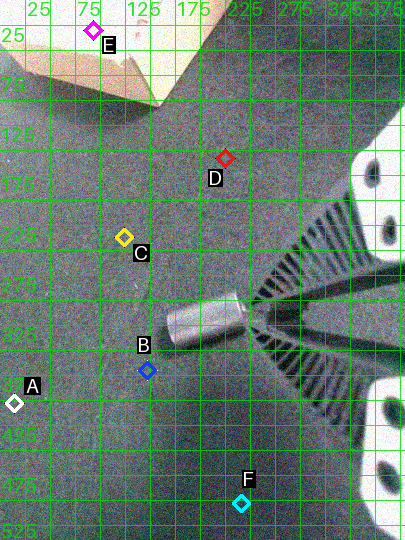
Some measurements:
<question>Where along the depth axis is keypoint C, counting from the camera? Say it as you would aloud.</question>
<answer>eight inches</answer>
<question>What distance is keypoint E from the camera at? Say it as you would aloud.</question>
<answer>eleven inches</answer>
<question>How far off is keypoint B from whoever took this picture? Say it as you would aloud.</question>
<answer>seven inches</answer>
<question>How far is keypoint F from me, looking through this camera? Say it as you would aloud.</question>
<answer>six inches</answer>
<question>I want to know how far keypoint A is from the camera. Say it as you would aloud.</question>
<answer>eight inches</answer>
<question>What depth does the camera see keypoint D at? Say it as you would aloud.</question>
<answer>eight inches</answer>
